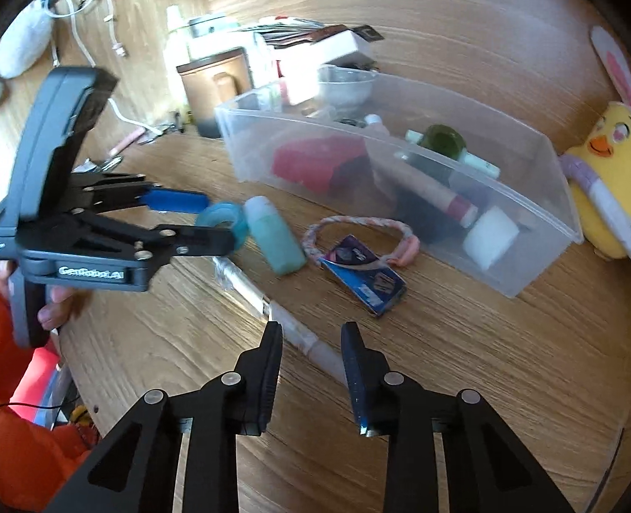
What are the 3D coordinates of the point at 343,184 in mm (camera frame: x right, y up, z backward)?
(19, 48, -165)

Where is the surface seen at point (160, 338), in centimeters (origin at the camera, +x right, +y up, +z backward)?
(-10.0, -5.2, -13.7)

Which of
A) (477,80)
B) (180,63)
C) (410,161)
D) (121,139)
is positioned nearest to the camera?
(410,161)

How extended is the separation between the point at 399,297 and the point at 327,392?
2.65 inches

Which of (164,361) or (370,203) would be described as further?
(370,203)

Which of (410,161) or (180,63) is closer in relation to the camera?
(410,161)

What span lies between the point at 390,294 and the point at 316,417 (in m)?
0.078

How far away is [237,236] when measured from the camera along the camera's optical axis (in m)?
0.172

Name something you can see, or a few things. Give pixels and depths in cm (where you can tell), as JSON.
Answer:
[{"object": "clear plastic bin", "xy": [522, 257]}, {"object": "teal tube", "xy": [274, 239], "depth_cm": 16.5}, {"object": "small dark blue box", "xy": [366, 278], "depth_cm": 14.5}, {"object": "blue tape roll", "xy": [225, 218], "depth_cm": 18.1}, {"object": "pink braided band", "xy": [360, 228]}, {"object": "white pen", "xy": [272, 313], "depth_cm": 14.2}]

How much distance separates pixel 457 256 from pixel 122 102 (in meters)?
0.538

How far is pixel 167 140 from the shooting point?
329mm

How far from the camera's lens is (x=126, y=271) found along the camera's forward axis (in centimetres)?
9.4

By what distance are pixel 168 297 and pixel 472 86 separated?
0.414 m

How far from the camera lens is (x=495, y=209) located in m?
0.107

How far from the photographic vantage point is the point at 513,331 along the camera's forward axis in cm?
12.4

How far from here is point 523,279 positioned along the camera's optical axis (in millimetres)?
121

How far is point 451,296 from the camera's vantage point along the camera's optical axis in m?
0.145

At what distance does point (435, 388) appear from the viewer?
112 millimetres
